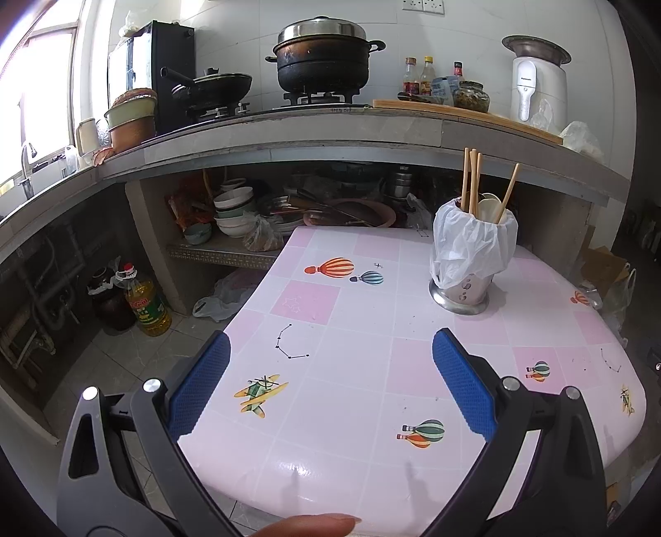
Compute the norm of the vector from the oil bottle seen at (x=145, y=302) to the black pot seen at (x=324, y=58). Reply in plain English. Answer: Between the oil bottle seen at (x=145, y=302) and the black pot seen at (x=324, y=58), the distance is 1.075 m.
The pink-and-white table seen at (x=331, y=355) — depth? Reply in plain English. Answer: From the lens, the pink-and-white table seen at (x=331, y=355) is about 0.328 m away.
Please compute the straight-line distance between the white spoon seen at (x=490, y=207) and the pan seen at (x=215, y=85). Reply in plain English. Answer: The white spoon seen at (x=490, y=207) and the pan seen at (x=215, y=85) are 0.811 m apart.
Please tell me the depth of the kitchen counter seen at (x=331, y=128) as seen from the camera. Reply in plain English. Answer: Along the camera's viewing axis, the kitchen counter seen at (x=331, y=128) is 0.445 m out.
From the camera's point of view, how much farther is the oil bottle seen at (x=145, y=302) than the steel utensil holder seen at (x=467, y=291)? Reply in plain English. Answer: The offset in depth of the oil bottle seen at (x=145, y=302) relative to the steel utensil holder seen at (x=467, y=291) is 0.468 m.
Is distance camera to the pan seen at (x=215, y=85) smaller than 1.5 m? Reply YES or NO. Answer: YES
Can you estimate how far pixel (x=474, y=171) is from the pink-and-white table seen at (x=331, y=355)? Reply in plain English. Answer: A string stretched from the pink-and-white table seen at (x=331, y=355) to pixel (x=474, y=171) would measure 0.324 m.
